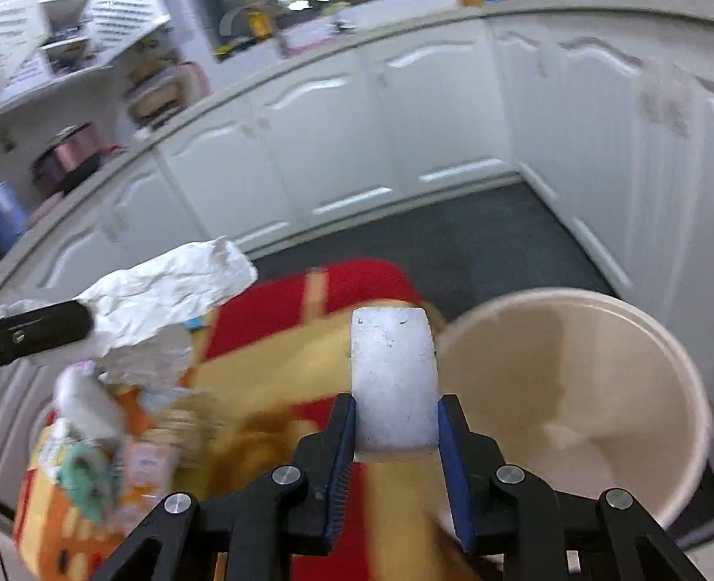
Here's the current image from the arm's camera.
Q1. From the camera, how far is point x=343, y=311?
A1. 0.317 m.

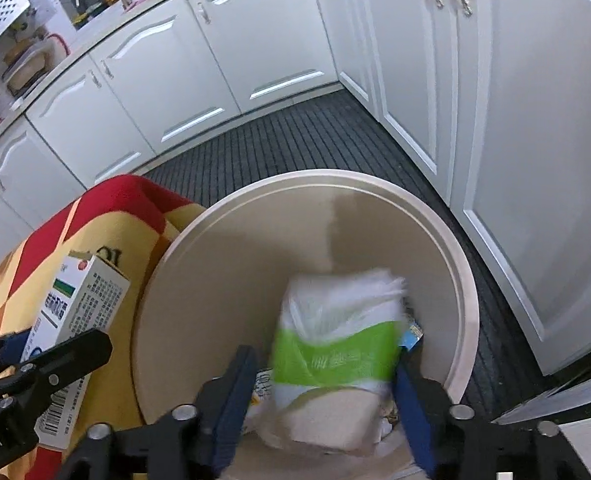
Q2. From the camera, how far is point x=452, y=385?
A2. 0.135 m.

